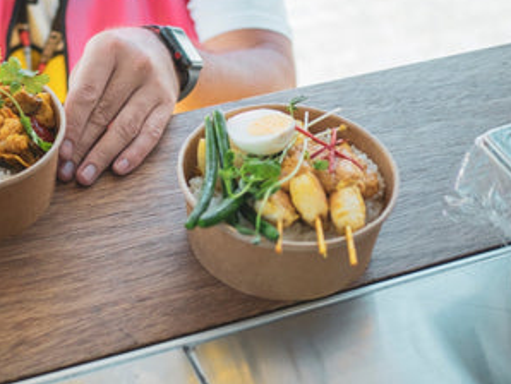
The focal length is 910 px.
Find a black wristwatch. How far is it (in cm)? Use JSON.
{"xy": [180, 55], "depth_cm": 78.3}
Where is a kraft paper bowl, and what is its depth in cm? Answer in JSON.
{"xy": [294, 254], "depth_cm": 54.9}
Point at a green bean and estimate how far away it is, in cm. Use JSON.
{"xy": [206, 175], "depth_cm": 57.9}
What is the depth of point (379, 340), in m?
0.57
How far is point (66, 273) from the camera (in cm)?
61.0
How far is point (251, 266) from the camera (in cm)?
57.1
